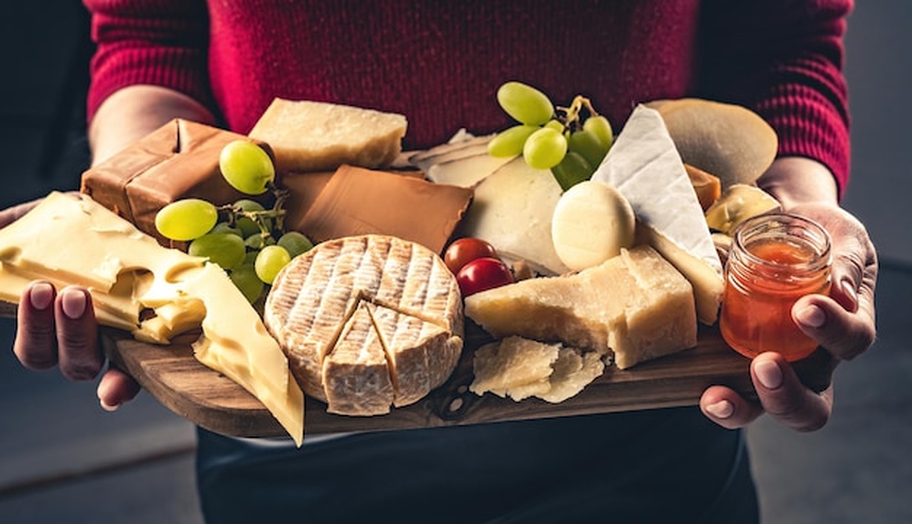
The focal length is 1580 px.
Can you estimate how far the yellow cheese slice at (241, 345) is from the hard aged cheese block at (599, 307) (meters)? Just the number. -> 0.195
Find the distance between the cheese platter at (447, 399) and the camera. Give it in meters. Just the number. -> 0.846
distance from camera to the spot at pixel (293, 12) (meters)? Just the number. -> 0.992
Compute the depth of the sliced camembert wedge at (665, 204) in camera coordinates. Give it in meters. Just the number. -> 0.904
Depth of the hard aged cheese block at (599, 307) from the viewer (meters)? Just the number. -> 0.860
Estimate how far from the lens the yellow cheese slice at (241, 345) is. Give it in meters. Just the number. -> 0.825
